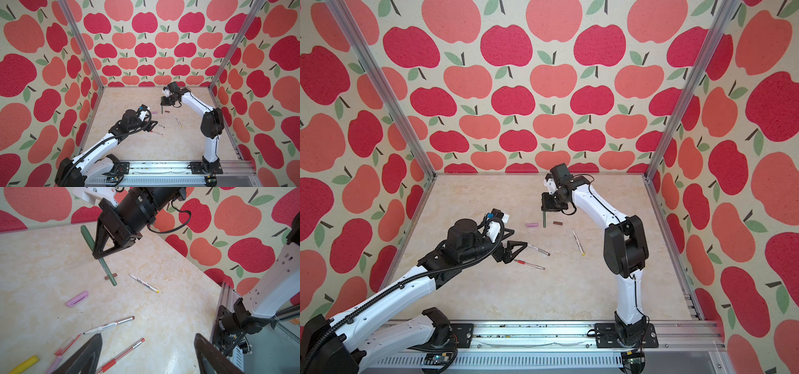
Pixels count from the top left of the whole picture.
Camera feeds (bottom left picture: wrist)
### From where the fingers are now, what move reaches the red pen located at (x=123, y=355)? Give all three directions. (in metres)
left by 0.056, down by 0.184, forward by 0.089

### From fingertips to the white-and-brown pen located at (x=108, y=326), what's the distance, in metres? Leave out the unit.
0.222

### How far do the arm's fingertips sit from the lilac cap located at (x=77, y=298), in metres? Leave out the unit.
0.273

